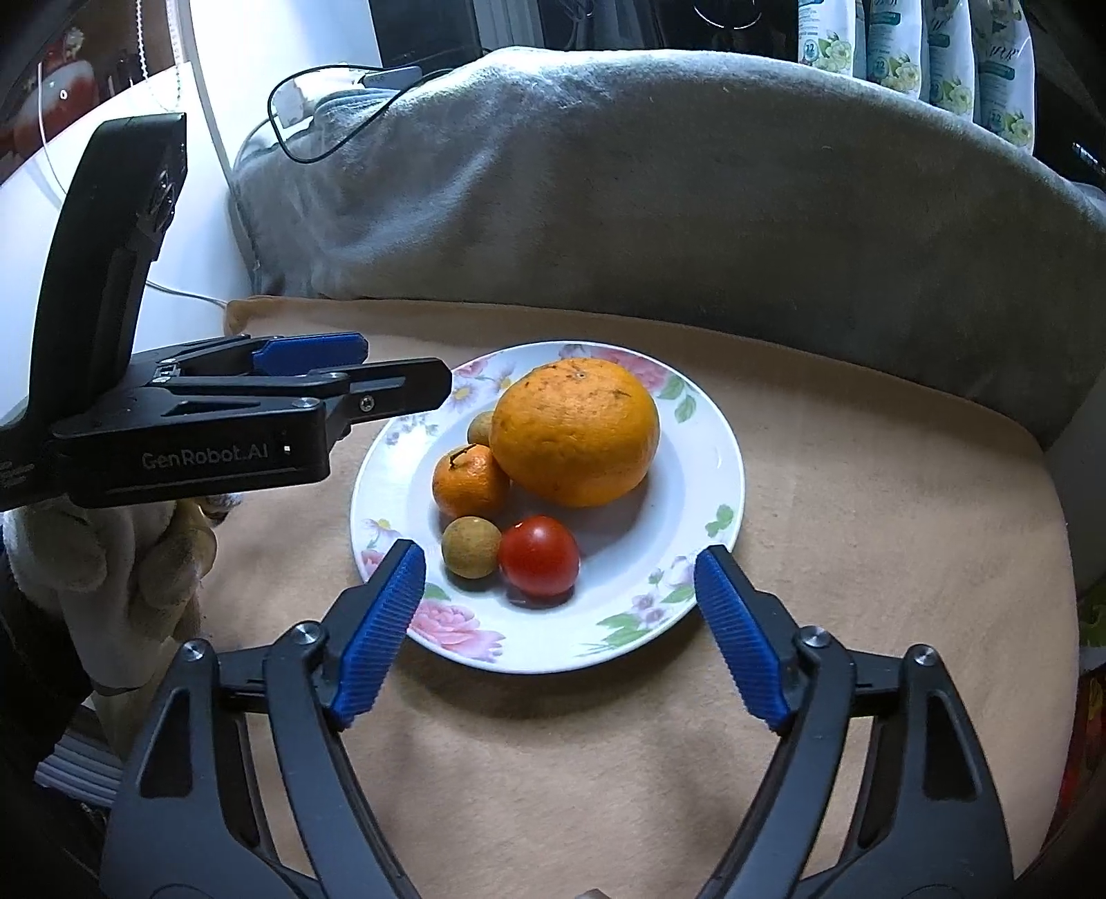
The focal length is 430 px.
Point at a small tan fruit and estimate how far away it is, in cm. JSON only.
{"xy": [470, 541], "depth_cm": 16.9}
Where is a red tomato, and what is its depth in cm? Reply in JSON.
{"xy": [539, 554], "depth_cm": 15.9}
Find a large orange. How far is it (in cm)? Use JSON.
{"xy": [574, 429], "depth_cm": 16.1}
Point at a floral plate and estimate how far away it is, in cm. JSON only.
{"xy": [639, 544], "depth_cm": 17.8}
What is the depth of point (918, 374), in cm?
19.7
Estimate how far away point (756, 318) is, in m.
0.231
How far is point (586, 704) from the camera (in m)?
0.141
